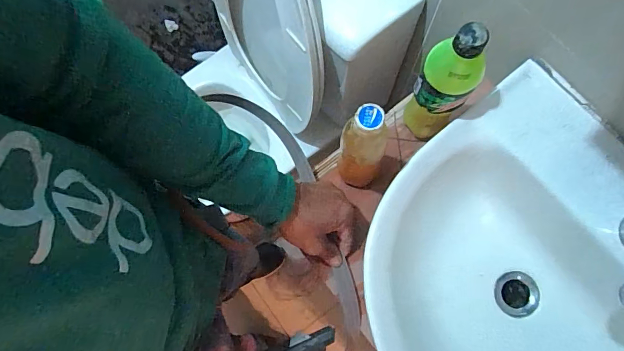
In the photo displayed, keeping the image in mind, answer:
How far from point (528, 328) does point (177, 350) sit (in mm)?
458

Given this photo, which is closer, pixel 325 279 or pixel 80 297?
pixel 80 297

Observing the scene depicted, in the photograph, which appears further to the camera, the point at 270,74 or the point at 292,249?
the point at 292,249

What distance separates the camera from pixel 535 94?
472 mm

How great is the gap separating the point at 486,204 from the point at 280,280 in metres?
0.806

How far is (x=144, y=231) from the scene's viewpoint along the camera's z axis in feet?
1.074

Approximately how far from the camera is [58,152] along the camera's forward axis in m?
0.247

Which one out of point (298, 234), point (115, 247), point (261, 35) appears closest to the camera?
point (115, 247)

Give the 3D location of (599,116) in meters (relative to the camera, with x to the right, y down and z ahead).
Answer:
(0.342, -0.070, 0.456)

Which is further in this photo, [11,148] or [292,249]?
[292,249]

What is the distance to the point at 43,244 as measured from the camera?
0.220m

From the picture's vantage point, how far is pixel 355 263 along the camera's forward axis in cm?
53.3

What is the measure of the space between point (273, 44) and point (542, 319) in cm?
74.8

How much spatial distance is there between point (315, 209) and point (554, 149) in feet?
0.967

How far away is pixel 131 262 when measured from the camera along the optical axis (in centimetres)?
29.5

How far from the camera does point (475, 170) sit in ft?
1.798

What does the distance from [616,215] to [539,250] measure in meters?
0.131

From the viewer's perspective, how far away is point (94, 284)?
25.7cm

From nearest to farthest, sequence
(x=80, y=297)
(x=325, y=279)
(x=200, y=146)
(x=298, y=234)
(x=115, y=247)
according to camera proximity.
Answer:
(x=80, y=297)
(x=115, y=247)
(x=200, y=146)
(x=298, y=234)
(x=325, y=279)

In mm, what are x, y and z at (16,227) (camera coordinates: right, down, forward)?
(-156, 28, 206)

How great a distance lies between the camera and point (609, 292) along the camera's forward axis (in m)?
0.511

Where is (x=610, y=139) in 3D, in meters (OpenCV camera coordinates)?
(0.351, -0.042, 0.451)

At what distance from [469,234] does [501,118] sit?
17.5 centimetres
